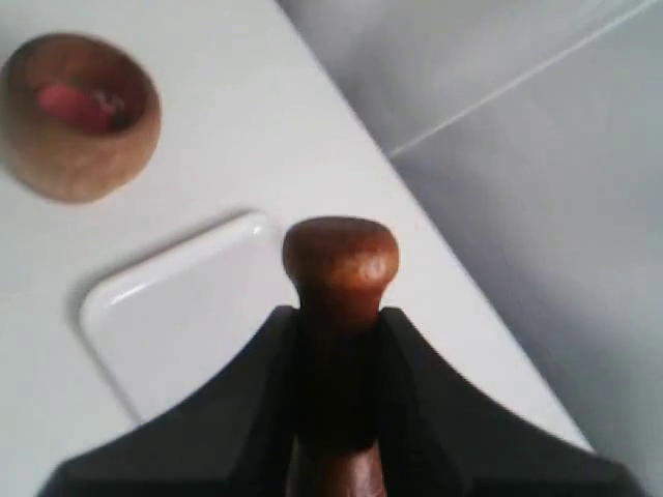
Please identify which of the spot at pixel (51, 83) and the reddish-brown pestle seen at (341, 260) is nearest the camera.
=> The reddish-brown pestle seen at (341, 260).
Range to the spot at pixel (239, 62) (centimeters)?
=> Around 55.9 cm.
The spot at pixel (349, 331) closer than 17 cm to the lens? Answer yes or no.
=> Yes.
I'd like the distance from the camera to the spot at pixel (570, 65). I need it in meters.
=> Around 0.518 m.
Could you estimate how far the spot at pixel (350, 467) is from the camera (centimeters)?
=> Around 8.4 cm.
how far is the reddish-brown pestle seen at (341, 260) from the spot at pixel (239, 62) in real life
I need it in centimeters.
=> Around 50.4 cm.
